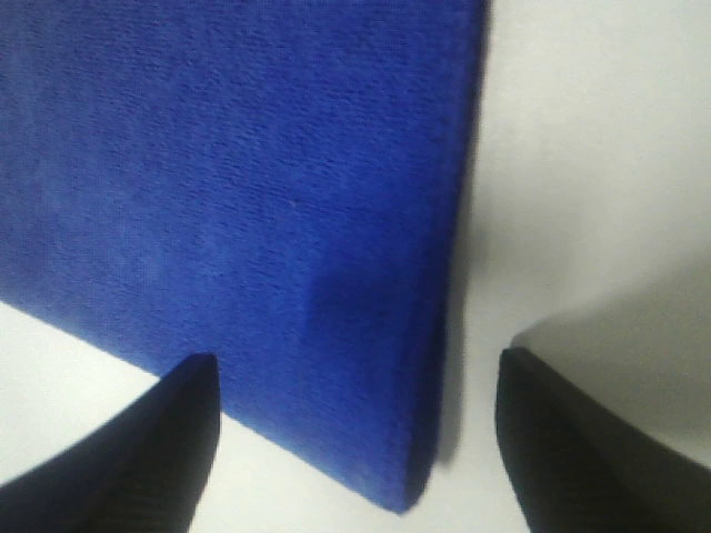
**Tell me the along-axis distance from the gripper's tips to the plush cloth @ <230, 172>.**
Looks like 32 mm.

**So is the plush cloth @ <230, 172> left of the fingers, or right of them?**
Looks like left.

